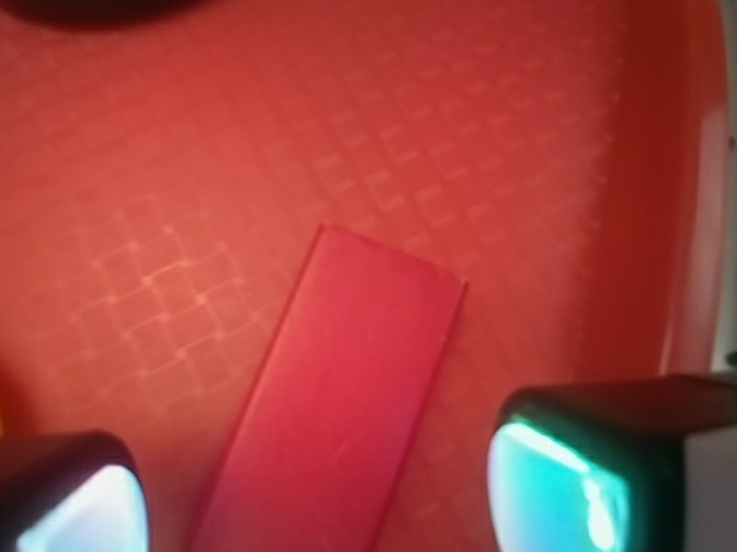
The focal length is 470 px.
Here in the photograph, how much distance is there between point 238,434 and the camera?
0.079 meters

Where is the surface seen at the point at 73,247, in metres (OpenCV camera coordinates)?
(-0.064, -0.007, 0.095)

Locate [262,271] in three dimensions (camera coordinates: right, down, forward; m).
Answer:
(-0.022, -0.001, 0.099)

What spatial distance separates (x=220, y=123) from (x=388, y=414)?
0.245 feet

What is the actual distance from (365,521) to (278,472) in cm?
1.7

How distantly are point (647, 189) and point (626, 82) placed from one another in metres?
0.035

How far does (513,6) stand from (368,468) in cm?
11.9

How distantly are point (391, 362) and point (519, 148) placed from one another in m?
0.062

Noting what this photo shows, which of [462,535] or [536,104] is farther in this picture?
[536,104]

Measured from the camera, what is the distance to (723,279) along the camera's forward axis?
98 mm

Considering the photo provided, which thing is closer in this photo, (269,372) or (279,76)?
(269,372)

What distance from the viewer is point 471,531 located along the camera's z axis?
0.299ft

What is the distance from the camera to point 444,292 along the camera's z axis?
90 millimetres

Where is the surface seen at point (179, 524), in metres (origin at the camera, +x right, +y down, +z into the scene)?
(-0.036, 0.049, 0.084)

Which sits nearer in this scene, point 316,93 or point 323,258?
point 323,258

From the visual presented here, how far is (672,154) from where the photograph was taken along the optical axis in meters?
0.103

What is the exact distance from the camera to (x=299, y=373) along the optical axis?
83mm

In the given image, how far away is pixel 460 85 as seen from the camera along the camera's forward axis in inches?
4.54

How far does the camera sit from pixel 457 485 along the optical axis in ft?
0.305

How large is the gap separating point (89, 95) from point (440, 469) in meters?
0.116

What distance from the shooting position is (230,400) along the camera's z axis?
3.60 inches
